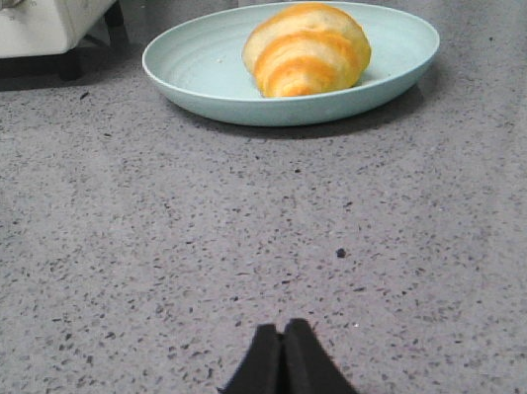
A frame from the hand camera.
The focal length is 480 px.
**Looking at the image, is the bread situated on the gripper's left or right?**
Right.

**How far forward until the jaws are level with the pale green plate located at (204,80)? A rough figure will do. Spell it out.**
Twenty-seven centimetres.

**In the camera on the hand, the bread is how much up or down from the gripper center line? A rough figure will do. Spell it out.**
Up by seven centimetres.

**Looking at the gripper, is the pale green plate off to its left or its right?**
Left.

**Along the viewing direction, how far away is the bread? A rough figure will do. Spell it out.**
Twenty-nine centimetres.

**In the camera on the hand, the pale green plate is how much up or down from the gripper center line? A rough figure will do. Spell it out.**
Up by five centimetres.

